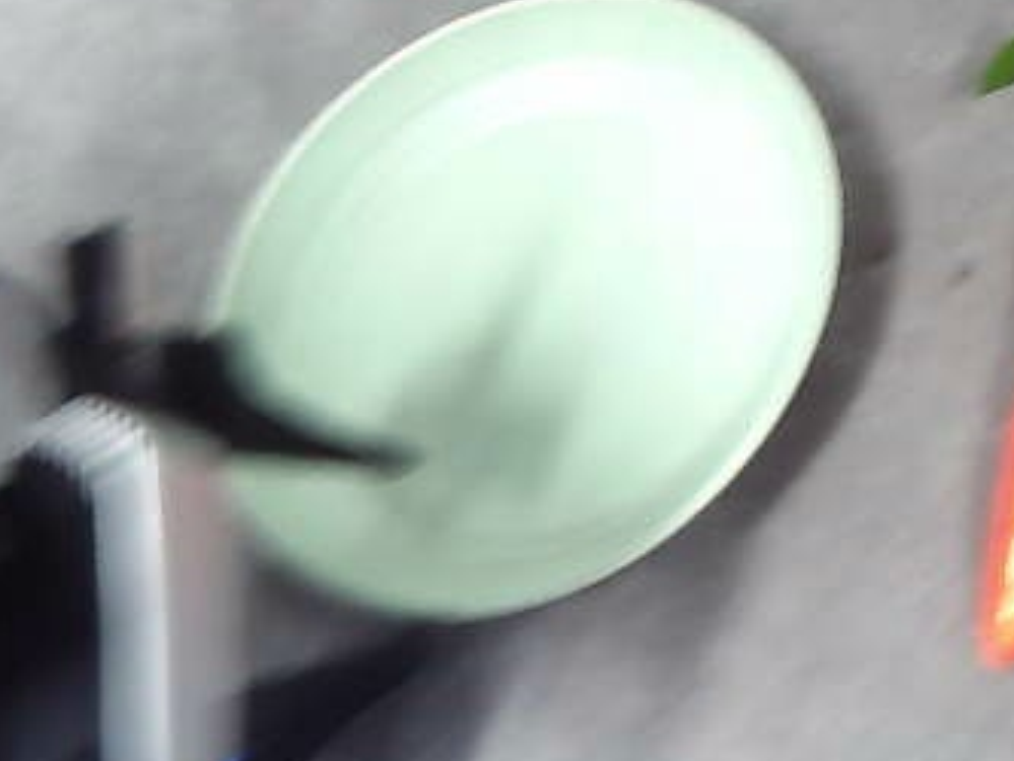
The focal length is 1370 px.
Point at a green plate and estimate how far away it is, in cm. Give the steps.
Location: (540, 260)
Edge pixels: (271, 551), (771, 52)
Size in pixels = sqrt((771 - 271)**2 + (551 - 52)**2) = 706 px
True size ~ 20.5 cm
Distance from the camera = focal length * true size / size in pixels = 1370 * 20.5 / 706 = 39.8 cm
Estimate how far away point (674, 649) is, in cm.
37.0
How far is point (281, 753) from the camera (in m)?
0.313
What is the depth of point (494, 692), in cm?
38.5
